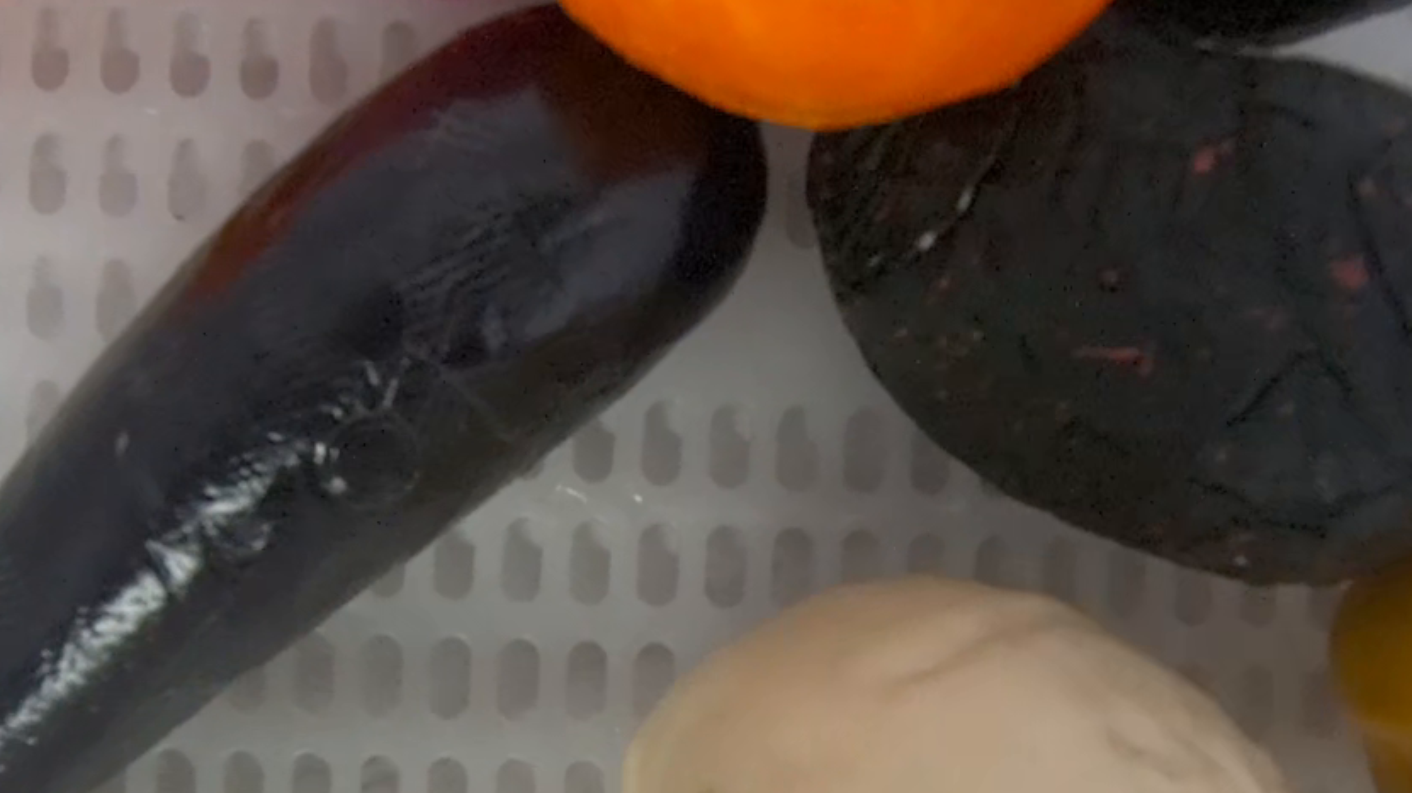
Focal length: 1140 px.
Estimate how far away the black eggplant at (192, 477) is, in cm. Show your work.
Real span ≈ 3.7 cm
Edge pixels: (96, 360), (315, 627)
Span in pixels = √((315 - 96)² + (627 - 360)²) = 345 px
Distance from the camera = focal length · real span / span in pixels = 1140 · 3.7 / 345 = 12.2 cm
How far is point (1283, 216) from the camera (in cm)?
10.6
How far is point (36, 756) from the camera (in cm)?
12.9
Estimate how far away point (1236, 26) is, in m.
0.12
